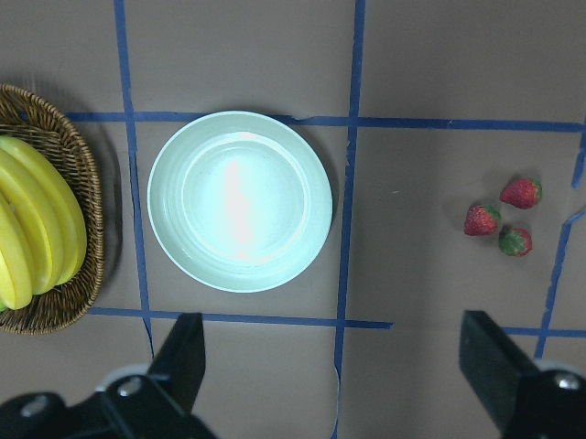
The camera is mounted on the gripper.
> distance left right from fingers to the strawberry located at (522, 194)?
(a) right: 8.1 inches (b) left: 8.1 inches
a
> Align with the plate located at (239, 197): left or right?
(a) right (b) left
b
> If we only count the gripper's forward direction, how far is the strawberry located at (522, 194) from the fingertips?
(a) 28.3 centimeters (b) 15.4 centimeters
a
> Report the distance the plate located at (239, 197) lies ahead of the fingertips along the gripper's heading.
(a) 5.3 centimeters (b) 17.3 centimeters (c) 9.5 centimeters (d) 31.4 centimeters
d
